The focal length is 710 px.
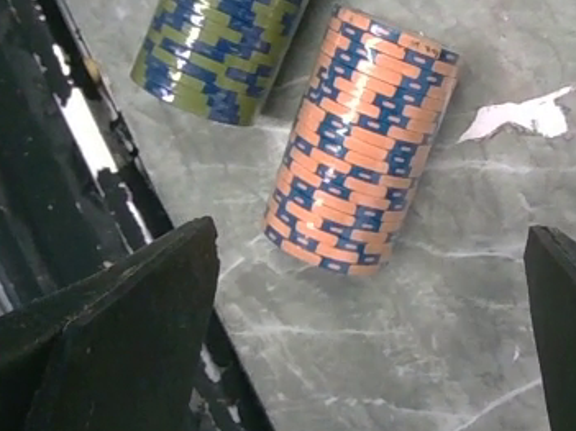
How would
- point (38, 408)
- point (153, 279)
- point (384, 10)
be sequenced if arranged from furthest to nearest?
point (384, 10)
point (153, 279)
point (38, 408)

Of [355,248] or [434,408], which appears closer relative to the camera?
[355,248]

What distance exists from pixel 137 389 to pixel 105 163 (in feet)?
0.523

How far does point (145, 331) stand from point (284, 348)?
143 millimetres

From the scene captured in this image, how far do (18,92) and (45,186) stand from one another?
34 millimetres

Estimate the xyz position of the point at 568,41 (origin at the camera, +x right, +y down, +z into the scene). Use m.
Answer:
(0.084, -0.052, 0.200)

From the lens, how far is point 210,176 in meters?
0.248

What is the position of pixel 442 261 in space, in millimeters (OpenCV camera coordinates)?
(50, 15, 227)

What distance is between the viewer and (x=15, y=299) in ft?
0.915

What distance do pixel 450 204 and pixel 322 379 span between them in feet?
0.249

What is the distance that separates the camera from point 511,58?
0.677ft

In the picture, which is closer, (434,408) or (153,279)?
(153,279)

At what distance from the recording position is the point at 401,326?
0.236 metres

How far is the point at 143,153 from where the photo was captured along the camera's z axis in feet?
0.835

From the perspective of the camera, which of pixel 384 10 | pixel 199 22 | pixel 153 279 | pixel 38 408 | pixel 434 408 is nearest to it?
pixel 38 408

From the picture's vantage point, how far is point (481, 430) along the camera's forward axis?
0.768 ft

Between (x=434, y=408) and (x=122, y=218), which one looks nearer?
(x=434, y=408)

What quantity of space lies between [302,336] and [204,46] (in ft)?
0.345

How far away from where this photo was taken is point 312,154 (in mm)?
195

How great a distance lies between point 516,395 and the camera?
22.8 centimetres

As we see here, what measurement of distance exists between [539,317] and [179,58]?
0.121 m

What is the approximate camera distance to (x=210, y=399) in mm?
265

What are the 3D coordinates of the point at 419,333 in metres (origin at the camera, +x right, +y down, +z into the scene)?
(0.044, 0.039, 0.234)
